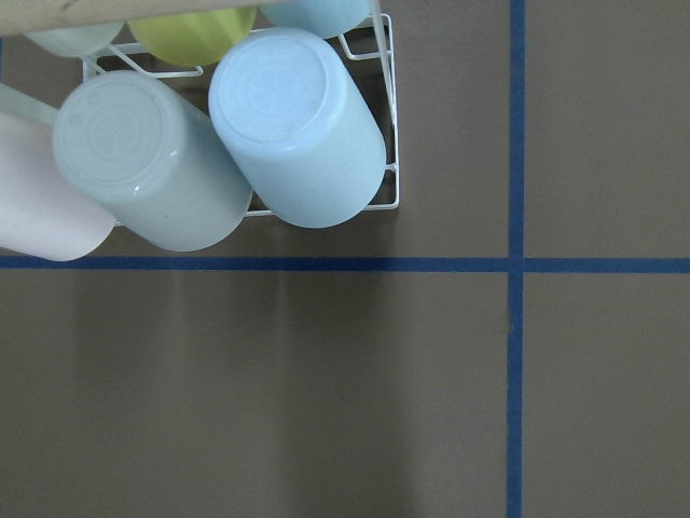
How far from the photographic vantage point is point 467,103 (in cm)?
34.0

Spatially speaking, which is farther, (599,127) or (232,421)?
(232,421)

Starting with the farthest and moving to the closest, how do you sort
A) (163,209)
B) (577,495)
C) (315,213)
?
(577,495) → (315,213) → (163,209)

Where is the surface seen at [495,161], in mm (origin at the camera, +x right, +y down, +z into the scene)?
(101, -65, 337)

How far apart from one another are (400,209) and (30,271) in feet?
0.943

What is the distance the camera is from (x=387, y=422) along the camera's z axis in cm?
34.3

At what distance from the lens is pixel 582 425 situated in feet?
1.067

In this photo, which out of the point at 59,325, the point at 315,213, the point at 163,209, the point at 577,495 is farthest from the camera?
the point at 59,325

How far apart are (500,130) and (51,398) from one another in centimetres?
38.5

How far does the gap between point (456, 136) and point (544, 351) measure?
156 mm

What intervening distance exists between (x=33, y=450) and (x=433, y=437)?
303 millimetres

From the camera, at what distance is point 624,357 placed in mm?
323

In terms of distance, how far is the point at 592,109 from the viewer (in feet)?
1.078

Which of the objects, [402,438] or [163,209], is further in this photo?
[402,438]

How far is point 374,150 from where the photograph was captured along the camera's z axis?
0.242m

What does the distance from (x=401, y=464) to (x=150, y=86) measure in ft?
0.913

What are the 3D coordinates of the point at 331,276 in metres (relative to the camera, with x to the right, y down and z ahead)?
(-0.010, 0.014, 0.351)

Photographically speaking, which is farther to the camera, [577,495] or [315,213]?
[577,495]

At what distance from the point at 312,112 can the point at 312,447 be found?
0.809ft

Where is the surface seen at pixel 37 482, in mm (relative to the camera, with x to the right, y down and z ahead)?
(-236, 172, 379)

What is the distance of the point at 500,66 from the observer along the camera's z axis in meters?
0.337

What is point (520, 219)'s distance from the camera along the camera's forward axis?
0.334m

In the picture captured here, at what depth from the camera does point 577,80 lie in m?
0.330
